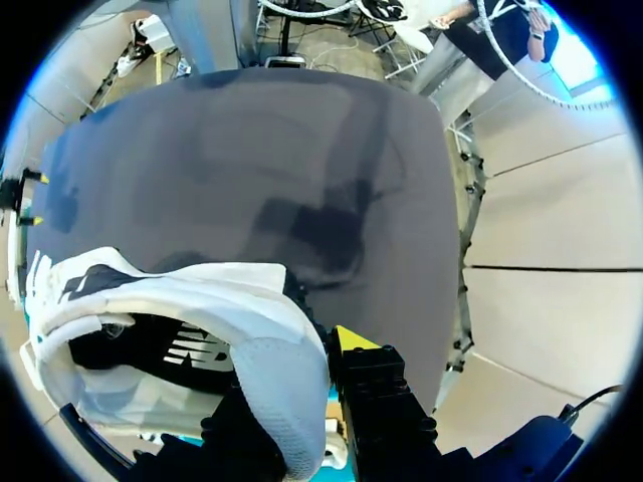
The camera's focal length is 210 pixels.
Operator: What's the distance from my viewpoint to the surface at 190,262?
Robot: 342 millimeters
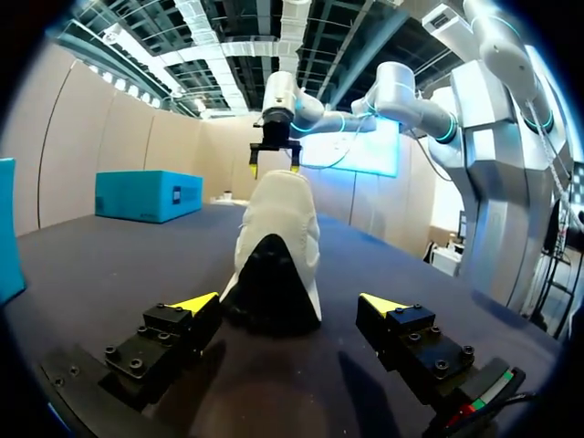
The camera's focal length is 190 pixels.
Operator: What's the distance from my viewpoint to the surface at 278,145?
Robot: 480 millimeters
